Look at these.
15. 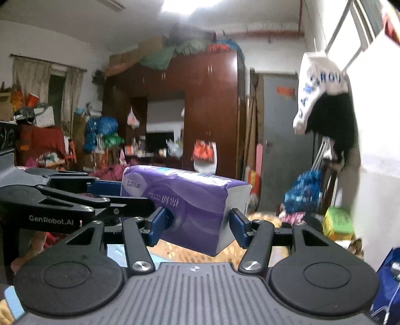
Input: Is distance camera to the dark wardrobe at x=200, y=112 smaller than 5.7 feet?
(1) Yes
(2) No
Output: (2) No
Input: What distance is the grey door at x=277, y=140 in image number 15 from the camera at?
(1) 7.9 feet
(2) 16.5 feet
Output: (1) 7.9 feet
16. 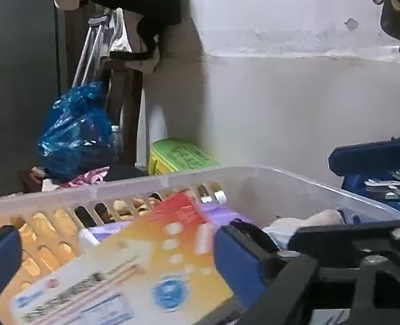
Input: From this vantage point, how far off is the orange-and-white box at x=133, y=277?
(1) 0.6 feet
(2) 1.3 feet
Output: (1) 0.6 feet
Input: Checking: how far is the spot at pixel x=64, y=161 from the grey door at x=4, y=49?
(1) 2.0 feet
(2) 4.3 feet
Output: (2) 4.3 feet
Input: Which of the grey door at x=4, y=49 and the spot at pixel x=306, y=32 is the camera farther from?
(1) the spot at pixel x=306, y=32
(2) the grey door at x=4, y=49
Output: (2) the grey door at x=4, y=49
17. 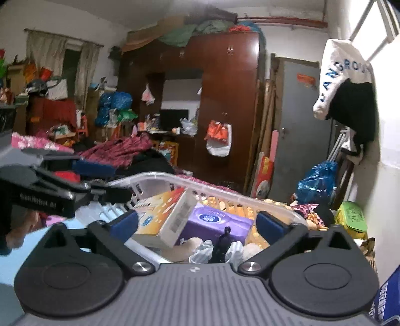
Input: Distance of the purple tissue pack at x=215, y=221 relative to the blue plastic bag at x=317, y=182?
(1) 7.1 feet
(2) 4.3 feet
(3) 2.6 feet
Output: (2) 4.3 feet
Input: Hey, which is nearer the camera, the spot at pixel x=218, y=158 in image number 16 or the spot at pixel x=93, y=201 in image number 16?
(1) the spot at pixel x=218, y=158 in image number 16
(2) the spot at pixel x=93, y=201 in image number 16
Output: (2) the spot at pixel x=93, y=201 in image number 16
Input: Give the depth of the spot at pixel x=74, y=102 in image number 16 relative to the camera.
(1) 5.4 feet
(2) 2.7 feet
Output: (1) 5.4 feet
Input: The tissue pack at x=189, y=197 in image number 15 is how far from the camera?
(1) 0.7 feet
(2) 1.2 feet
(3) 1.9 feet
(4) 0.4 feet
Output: (4) 0.4 feet
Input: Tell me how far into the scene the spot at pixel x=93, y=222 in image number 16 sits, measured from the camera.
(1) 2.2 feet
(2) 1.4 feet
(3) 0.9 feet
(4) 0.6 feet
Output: (3) 0.9 feet
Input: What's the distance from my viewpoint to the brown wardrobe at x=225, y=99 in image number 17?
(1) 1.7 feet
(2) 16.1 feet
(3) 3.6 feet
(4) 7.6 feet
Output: (4) 7.6 feet
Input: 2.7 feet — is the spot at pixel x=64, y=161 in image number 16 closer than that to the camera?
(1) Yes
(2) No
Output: (2) No
